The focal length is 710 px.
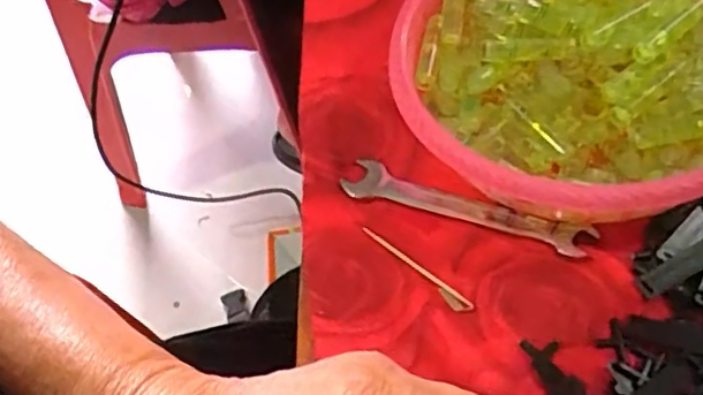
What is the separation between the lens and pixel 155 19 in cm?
67.1

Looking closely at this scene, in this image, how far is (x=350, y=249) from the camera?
328mm

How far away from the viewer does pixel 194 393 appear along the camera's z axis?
226 mm

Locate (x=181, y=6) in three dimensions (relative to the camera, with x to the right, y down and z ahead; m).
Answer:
(-0.155, -0.173, 0.647)

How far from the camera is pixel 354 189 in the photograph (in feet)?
1.154

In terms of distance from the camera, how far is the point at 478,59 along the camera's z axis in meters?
0.332

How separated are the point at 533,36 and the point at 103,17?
0.552m

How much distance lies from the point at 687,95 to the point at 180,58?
3.064ft

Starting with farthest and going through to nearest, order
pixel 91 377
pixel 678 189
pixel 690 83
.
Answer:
pixel 690 83, pixel 678 189, pixel 91 377

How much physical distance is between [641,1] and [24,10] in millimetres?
1446

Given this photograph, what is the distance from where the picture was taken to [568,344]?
29.8 centimetres

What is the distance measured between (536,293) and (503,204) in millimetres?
44

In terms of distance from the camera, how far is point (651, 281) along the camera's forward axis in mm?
301

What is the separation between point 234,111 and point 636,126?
0.862 meters

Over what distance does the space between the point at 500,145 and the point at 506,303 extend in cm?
7.0

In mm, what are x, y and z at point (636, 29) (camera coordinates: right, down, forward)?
(120, -71, 317)

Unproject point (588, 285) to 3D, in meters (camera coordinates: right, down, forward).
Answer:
(0.100, 0.038, 0.310)

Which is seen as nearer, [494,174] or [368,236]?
[494,174]

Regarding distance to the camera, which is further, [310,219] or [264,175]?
[264,175]

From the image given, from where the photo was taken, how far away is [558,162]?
321 millimetres

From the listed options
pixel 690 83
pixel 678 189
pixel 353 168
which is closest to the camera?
pixel 678 189

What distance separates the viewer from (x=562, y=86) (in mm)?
326
